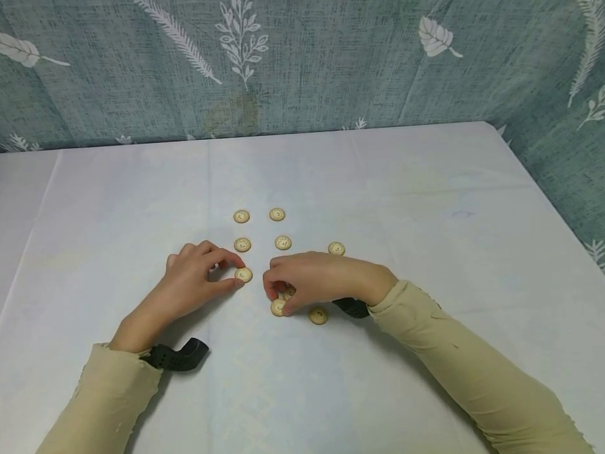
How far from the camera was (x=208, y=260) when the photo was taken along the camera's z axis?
1.249 ft

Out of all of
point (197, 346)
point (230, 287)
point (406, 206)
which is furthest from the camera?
point (406, 206)

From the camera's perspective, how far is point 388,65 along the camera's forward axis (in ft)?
1.722

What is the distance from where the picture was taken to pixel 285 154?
56.4 centimetres

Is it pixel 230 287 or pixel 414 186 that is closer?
pixel 230 287

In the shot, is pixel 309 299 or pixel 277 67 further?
pixel 277 67

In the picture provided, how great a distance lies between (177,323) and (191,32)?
1.459ft

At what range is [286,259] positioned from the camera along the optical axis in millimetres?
386

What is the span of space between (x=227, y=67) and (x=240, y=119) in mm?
98

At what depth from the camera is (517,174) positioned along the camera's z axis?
577 millimetres

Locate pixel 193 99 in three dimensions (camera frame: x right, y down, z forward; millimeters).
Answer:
(-184, -238, 508)

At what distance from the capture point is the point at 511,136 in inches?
25.01

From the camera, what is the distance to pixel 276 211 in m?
0.488

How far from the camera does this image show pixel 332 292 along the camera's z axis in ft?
1.120

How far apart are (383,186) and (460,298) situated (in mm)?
224

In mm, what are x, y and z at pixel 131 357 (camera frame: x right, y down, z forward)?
(-172, 146, 297)

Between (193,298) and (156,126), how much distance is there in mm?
374

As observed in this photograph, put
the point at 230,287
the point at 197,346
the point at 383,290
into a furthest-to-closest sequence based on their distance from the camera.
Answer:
the point at 230,287 → the point at 197,346 → the point at 383,290

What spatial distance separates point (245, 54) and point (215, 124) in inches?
5.58

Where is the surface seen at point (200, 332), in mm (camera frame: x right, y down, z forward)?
(-130, 148, 382)

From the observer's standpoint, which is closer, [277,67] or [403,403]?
[403,403]

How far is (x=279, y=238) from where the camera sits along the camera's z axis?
460 millimetres

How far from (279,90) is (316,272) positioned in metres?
0.368
